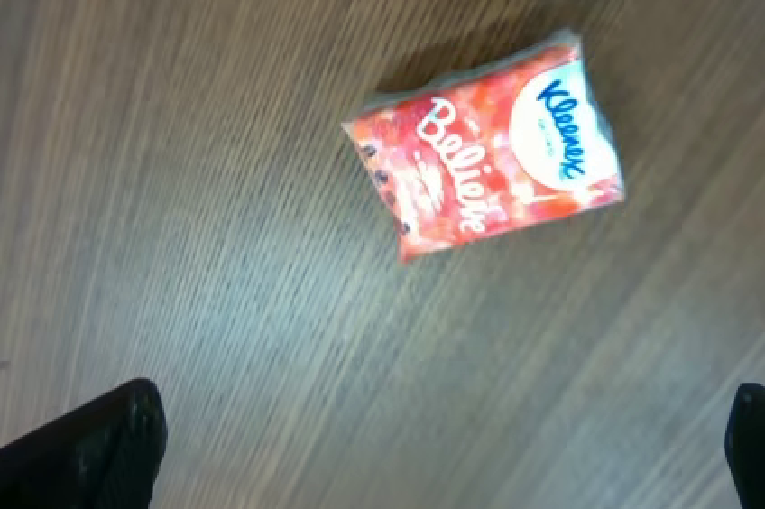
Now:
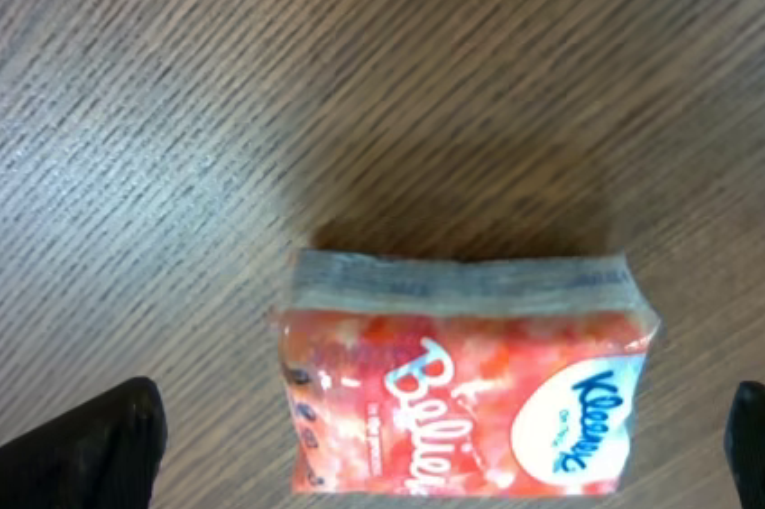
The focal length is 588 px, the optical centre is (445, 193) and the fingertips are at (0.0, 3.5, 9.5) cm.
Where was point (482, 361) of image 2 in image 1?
[470, 98]
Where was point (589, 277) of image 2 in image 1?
[539, 44]
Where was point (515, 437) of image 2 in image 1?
[515, 150]
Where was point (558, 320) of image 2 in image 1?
[514, 63]
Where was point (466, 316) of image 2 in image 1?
[458, 83]
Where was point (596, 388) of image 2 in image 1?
[554, 96]
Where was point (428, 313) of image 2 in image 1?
[436, 89]
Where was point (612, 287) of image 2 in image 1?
[552, 41]
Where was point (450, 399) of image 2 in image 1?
[461, 131]
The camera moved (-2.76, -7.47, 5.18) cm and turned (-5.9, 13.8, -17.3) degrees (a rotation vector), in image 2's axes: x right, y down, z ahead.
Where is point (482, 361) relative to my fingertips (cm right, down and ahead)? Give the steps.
In image 1: (470, 98)
Lens distortion: small
Without the rotation = (470, 98) rotated by (5.9, -13.8, 17.3) degrees = (366, 24)
Parallax in y = 24 − 361 = -337 px
Pixels from centre = 24 − 193 = -169 px
Depth = (focal length × move down − pixels from centre × move ahead) / parallax = (588 × (-7.47) − (-169) × 5.18) / (-337) = (-4392.36 − (-875.42)) / (-337) = -3516.94 / (-337) = 10.4 cm
Right of the camera = (x − centre x) × depth / focal length = (482 − 445) × 10.4 / 588 = 0.7 cm
Down from the camera = (y − centre y) × depth / focal length = (361 − 193) × 10.4 / 588 = 3.0 cm
Offset = (right, down, depth) − fingertips = (0.7, 3.0, 10.4) − (0.0, 3.5, 9.5) = (0.7, -0.5, 0.9) cm
Would the fingertips close on that exact spot? maybe
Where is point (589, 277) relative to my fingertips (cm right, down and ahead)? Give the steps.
In image 1: (539, 44)
Lens distortion: small
Without the rotation = (539, 44) rotated by (5.9, -13.8, 17.3) degrees = (449, -4)
Parallax in y = -4 − 277 = -281 px
Pixels from centre = -4 − 193 = -197 px
Depth = (focal length × move down − pixels from centre × move ahead) / parallax = (588 × (-7.47) − (-197) × 5.18) / (-281) = (-4392.36 − (-1020.46)) / (-281) = -3371.9 / (-281) = 12.0 cm
Right of the camera = (x − centre x) × depth / focal length = (589 − 445) × 12.0 / 588 = 2.9 cm
Down from the camera = (y − centre y) × depth / focal length = (277 − 193) × 12.0 / 588 = 1.7 cm
Offset = (right, down, depth) − fingertips = (2.9, 1.7, 12.0) − (0.0, 3.5, 9.5) = (2.9, -1.8, 2.5) cm
Would the fingertips close on that exact spot? no
